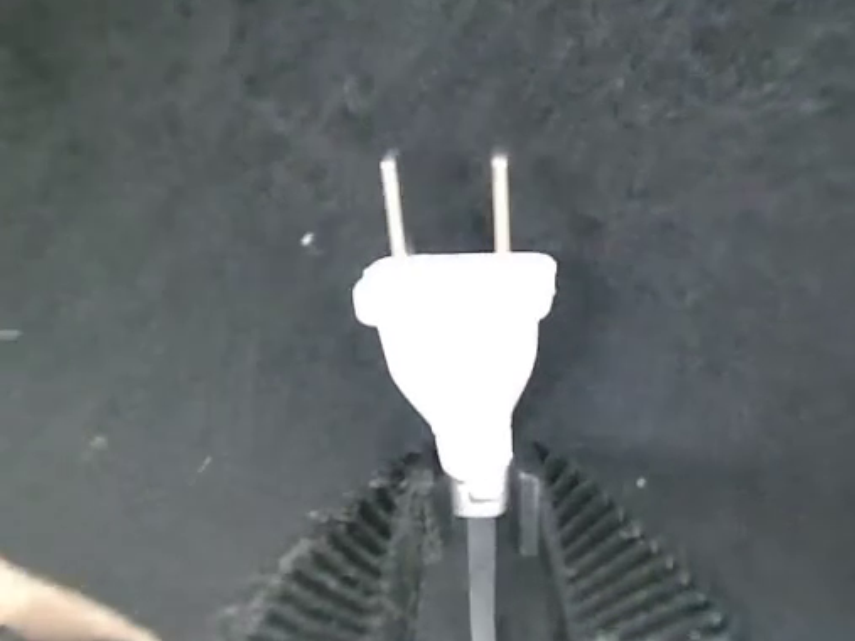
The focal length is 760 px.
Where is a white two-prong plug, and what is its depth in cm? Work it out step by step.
Pixel: (456, 316)
Edge pixels: (355, 308), (537, 347)
Size in the image = sqrt((537 - 355)**2 + (347 - 308)**2) = 186 px
True size ~ 2.7 cm
Distance from the camera = focal length * true size / size in the image = 760 * 2.7 / 186 = 11.0 cm
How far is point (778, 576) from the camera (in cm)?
13.5
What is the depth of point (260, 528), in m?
0.138
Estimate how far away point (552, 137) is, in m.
0.100
